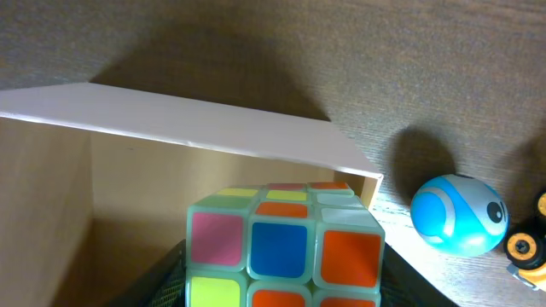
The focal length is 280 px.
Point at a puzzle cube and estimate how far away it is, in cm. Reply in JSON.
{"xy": [270, 294], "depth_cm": 7.8}
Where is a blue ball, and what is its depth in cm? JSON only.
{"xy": [459, 210], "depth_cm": 18.2}
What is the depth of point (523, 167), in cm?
22.6
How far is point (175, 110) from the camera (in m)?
0.16
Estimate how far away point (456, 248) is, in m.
0.19
